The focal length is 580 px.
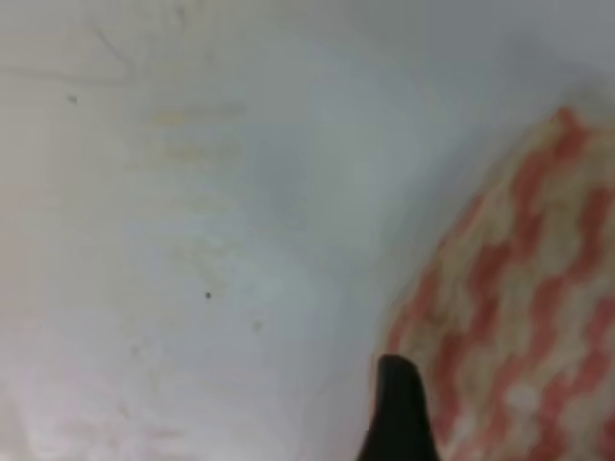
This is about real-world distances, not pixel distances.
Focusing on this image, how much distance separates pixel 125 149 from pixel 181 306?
0.047 metres

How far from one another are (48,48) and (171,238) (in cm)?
6.0

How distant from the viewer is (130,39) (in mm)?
157

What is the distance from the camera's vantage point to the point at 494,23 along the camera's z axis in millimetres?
152

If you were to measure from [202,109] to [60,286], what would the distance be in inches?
2.61

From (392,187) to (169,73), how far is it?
2.68 inches

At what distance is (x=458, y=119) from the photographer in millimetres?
157

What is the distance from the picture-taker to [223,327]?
0.561 ft

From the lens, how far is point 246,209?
0.164m

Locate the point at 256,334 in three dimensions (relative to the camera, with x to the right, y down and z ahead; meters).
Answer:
(-0.012, 0.026, 0.171)

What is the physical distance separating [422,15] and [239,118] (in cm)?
5.5

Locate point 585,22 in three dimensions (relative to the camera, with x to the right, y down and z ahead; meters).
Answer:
(0.074, -0.058, 0.151)

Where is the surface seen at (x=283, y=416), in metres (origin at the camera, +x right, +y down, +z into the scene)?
(-0.004, 0.051, 0.175)

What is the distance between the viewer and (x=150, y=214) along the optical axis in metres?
0.166

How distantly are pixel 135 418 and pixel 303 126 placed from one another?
0.330 ft

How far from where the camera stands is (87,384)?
0.579 feet

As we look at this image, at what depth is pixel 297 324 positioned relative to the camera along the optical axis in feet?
0.557

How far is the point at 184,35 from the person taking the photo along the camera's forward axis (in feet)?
0.513
